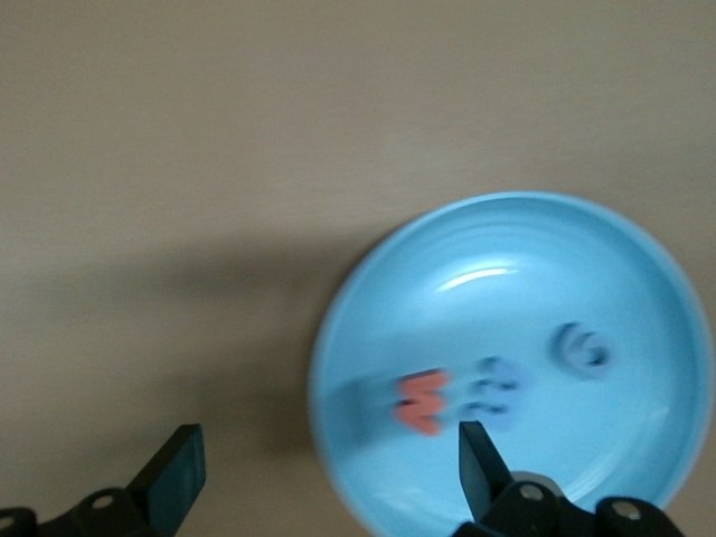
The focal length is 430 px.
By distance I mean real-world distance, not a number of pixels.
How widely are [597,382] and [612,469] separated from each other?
0.155ft

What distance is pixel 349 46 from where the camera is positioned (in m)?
0.219

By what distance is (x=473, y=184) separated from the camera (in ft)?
0.746

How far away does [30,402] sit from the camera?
0.747ft

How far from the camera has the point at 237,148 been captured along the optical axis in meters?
0.221

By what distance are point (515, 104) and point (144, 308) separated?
221 millimetres

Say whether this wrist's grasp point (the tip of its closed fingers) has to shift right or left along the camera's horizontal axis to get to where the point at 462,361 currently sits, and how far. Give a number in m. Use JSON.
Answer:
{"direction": "right", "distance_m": 0.065}

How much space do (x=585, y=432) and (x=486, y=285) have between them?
9.8 cm

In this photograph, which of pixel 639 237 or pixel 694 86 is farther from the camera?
pixel 694 86

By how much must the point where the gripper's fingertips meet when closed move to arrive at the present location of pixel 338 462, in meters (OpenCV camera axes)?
(0.000, 0.036, 0.050)

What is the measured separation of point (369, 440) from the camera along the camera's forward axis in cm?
22.5

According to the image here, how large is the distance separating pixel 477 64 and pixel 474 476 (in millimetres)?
194

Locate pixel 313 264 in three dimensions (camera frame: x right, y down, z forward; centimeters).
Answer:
(-2.4, -0.3, 22.8)

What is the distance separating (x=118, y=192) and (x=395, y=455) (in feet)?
0.652

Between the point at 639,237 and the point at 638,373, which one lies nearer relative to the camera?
the point at 639,237

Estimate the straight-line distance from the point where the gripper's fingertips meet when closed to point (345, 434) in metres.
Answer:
0.060

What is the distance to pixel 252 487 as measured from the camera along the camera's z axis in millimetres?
237

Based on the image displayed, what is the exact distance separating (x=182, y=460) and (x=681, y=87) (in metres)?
0.288

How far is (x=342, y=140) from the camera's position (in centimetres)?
22.3

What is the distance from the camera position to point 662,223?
233 mm

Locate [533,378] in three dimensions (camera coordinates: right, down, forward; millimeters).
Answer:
(92, 58, 231)

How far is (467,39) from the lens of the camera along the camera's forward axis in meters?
0.221

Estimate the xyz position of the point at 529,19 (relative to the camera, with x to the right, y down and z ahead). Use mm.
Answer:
(87, -129, 221)

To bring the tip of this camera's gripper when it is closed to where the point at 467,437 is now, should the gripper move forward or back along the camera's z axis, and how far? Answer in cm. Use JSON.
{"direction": "back", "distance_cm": 2.8}
